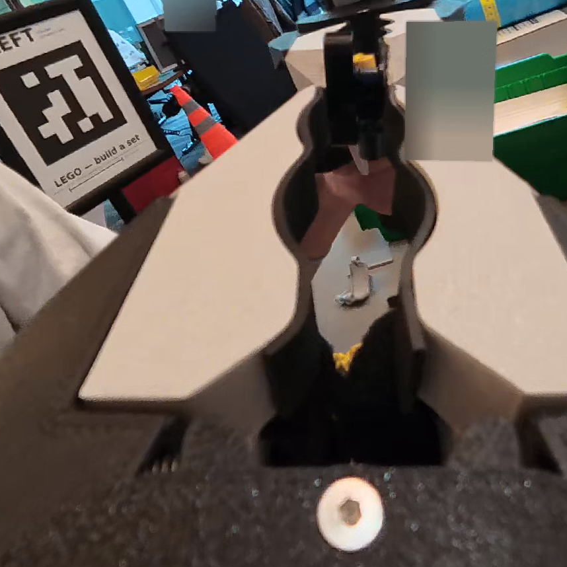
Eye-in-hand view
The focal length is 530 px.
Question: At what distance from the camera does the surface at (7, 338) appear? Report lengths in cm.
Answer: 47.8

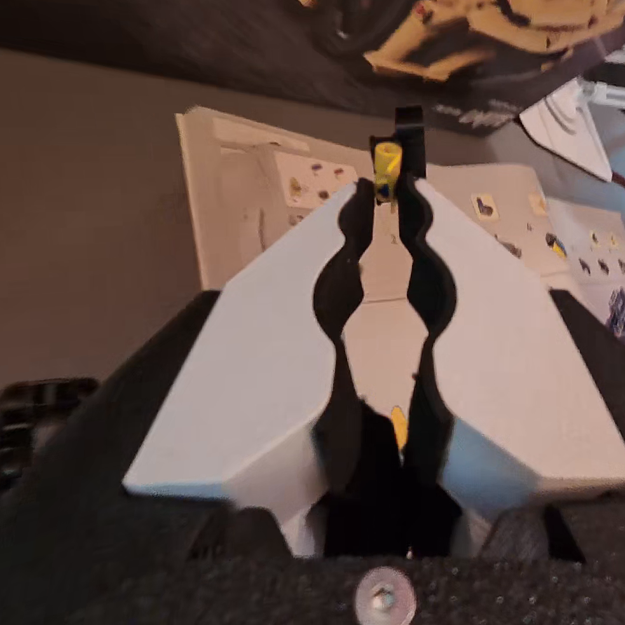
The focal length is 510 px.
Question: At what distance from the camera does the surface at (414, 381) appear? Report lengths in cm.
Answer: 25.1

